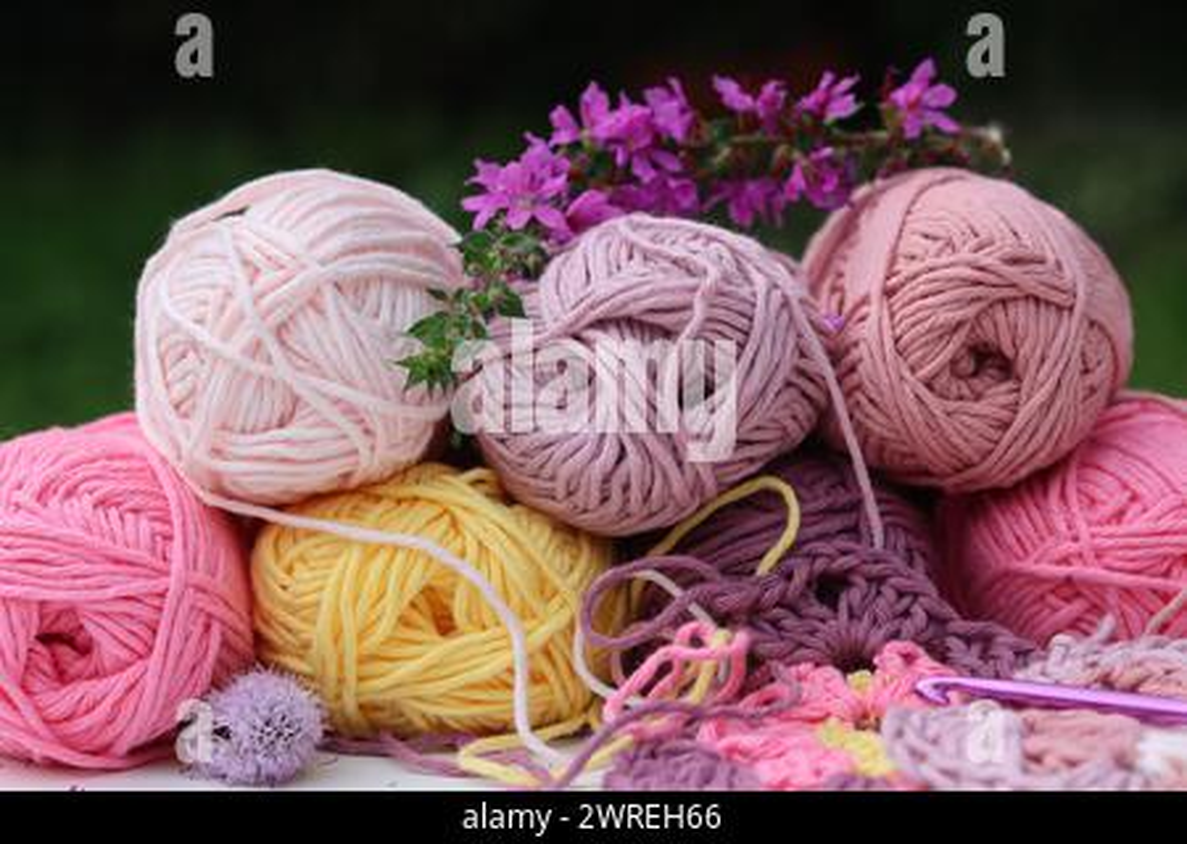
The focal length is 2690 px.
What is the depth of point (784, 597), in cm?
60.1
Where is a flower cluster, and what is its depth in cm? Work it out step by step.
Pixel: (687, 172)
Edges: (412, 331), (956, 93)
Size in pixels = sqrt((956 - 412)^2 + (331 - 93)^2) = 594 px
Actual size ≈ 14.8 cm
Depth = focal length * actual size / size in pixels = 2690 * 14.8 / 594 = 67.0 cm
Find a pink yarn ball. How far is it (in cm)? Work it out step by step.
Pixel: (652, 315)
Edges: (542, 510), (766, 251)
Size in pixels = sqrt((766 - 542)^2 + (510 - 251)^2) = 342 px
Actual size ≈ 7.6 cm
Depth = focal length * actual size / size in pixels = 2690 * 7.6 / 342 = 59.8 cm
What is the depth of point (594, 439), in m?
0.588
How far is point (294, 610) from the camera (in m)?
0.601
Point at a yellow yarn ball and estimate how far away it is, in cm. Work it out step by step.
Pixel: (426, 607)
Edges: (257, 600), (621, 615)
Size in pixels = sqrt((621 - 257)^2 + (615 - 600)^2) = 364 px
Actual size ≈ 8.1 cm
Depth = focal length * actual size / size in pixels = 2690 * 8.1 / 364 = 59.9 cm
